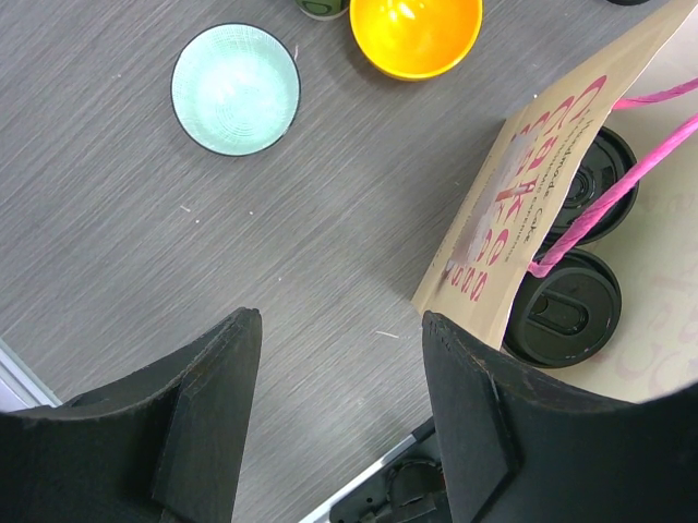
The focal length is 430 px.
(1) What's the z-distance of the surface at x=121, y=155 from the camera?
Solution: 42.7cm
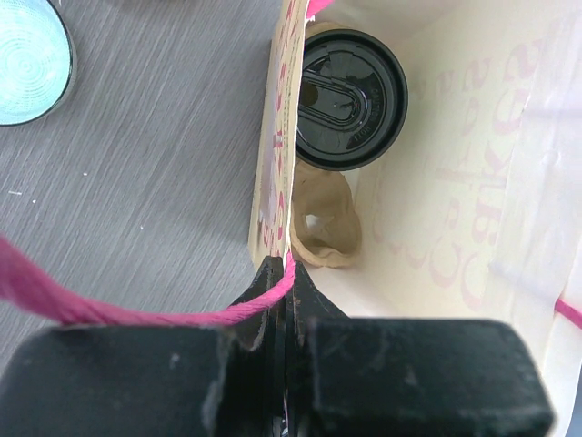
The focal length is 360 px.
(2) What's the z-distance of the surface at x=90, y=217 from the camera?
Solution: 35.2cm
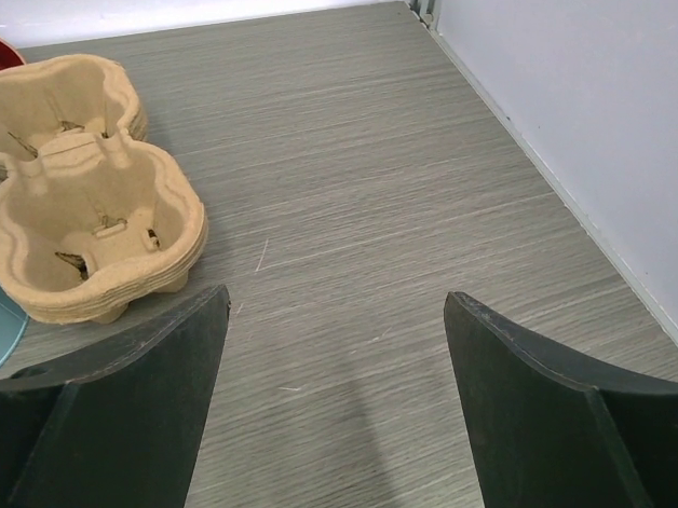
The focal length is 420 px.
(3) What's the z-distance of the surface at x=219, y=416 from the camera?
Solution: 23.2cm
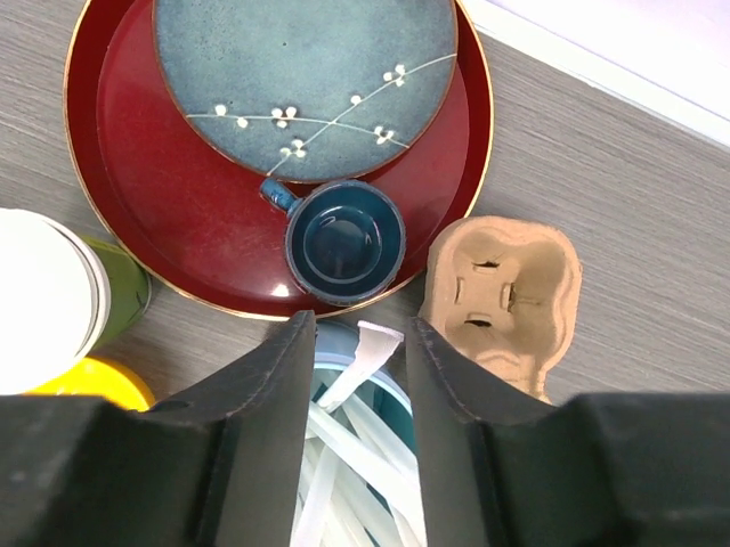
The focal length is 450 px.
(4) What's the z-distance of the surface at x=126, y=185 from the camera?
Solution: 32.4cm
